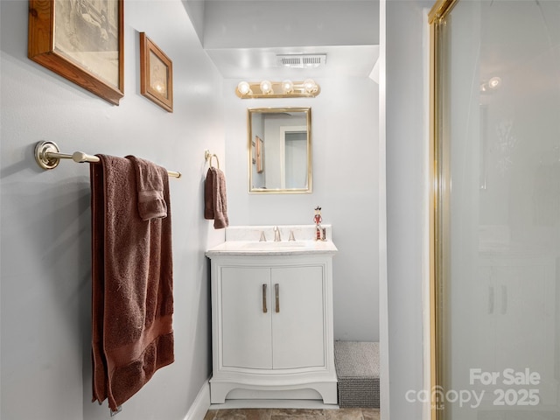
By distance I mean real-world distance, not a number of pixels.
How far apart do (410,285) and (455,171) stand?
47 cm

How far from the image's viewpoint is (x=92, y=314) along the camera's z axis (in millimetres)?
939

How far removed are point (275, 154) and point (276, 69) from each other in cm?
63

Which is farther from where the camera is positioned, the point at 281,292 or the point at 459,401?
the point at 281,292

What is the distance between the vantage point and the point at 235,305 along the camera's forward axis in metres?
2.13

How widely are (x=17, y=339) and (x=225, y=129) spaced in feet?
7.29

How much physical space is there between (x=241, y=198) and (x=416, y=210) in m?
1.68

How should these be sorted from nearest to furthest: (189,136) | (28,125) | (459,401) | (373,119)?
1. (28,125)
2. (459,401)
3. (189,136)
4. (373,119)

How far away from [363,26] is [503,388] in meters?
2.10

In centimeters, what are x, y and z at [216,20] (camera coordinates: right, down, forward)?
(-41, -122, 222)

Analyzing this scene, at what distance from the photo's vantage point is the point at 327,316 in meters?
2.10

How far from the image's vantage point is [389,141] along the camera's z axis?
52.0 inches

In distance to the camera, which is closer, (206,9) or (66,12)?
(66,12)

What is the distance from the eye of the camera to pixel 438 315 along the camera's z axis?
1219mm

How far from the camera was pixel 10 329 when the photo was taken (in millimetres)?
717

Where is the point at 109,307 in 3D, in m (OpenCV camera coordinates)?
(-0.45, 0.26, 0.92)

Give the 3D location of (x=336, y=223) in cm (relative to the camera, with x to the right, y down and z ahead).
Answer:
(45, 11, 274)

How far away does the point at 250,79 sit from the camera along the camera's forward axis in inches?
107

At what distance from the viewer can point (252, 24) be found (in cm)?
224

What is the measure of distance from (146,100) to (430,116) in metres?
1.09

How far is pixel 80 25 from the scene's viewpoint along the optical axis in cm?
91

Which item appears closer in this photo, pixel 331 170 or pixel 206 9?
pixel 206 9

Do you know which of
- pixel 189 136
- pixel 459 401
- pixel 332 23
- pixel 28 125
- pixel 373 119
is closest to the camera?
pixel 28 125
